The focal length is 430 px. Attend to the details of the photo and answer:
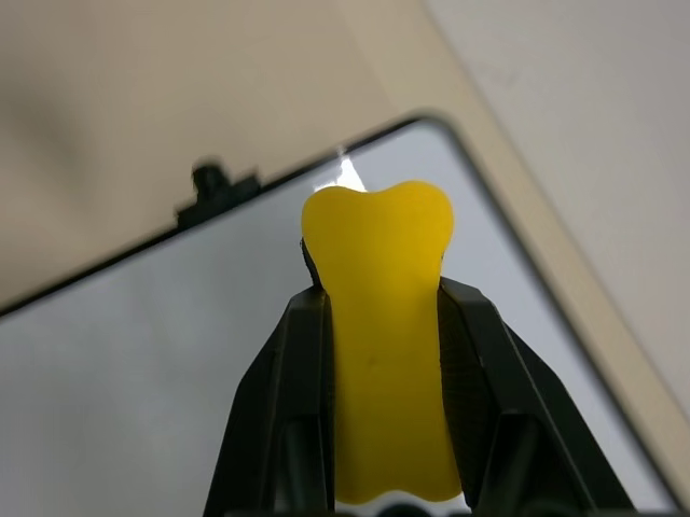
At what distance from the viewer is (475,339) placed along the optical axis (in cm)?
7.1

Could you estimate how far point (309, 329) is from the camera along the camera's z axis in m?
0.076

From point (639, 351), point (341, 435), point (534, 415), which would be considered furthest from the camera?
point (639, 351)

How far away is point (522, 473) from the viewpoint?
2.54 inches

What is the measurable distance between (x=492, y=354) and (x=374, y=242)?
0.115 feet

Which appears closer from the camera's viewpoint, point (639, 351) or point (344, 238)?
point (344, 238)

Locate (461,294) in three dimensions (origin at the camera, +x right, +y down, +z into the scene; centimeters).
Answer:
(2.5, 0.7, 8.6)

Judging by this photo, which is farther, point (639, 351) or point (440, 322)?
point (639, 351)

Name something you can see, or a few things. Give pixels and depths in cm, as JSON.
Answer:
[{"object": "eraser", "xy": [380, 354], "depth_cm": 8.7}]

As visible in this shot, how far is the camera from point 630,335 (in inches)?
6.16

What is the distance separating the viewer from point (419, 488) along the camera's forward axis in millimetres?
83

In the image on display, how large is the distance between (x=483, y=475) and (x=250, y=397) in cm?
3.9

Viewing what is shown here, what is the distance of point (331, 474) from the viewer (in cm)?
6.8

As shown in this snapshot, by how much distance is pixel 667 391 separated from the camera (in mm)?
148

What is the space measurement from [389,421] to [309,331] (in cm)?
2.5

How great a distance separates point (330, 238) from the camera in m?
0.093

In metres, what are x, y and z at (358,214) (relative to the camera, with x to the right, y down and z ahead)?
(0.004, -0.010, 0.095)

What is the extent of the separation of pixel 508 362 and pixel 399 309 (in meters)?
0.026
